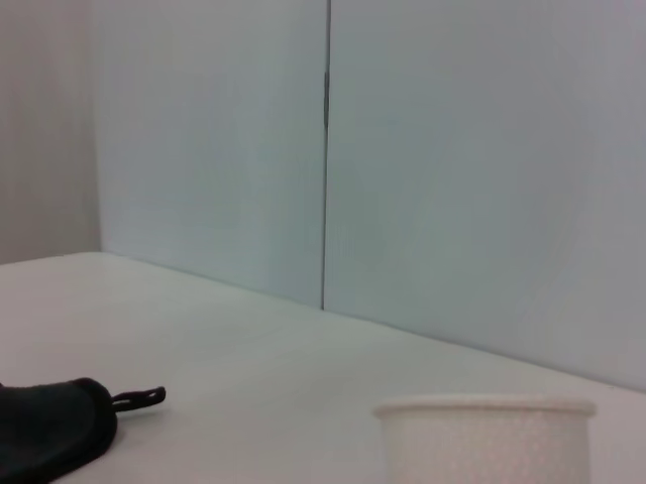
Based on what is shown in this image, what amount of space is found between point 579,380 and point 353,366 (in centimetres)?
16.3

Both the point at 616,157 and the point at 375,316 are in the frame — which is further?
the point at 375,316

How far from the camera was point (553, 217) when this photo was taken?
44.3 centimetres

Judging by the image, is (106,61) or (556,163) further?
(106,61)

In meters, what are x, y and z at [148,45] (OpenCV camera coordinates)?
(-0.205, -0.226, 0.700)

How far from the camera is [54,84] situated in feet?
3.71

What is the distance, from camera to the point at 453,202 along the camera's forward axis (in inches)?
19.29

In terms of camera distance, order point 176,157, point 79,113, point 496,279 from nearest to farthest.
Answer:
1. point 496,279
2. point 176,157
3. point 79,113

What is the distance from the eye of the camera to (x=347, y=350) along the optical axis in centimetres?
48.9

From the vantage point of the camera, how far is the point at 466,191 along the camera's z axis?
0.48 m

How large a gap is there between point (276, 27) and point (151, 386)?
1.151 ft

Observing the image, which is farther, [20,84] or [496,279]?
[20,84]

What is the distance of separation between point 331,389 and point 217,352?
0.11 meters

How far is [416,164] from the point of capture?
0.51 metres

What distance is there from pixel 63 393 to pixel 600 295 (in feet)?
1.15

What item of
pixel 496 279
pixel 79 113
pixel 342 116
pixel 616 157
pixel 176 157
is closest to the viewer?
pixel 616 157

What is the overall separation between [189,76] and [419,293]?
0.35 meters

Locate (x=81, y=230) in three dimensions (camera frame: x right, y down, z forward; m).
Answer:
(-0.466, -0.026, 1.156)

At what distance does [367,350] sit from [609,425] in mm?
181

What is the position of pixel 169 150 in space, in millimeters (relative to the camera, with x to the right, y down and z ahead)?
(-184, -107, 705)

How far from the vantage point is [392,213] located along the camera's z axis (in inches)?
20.78

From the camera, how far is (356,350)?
49.0cm

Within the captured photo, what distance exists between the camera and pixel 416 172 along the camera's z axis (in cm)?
50.7
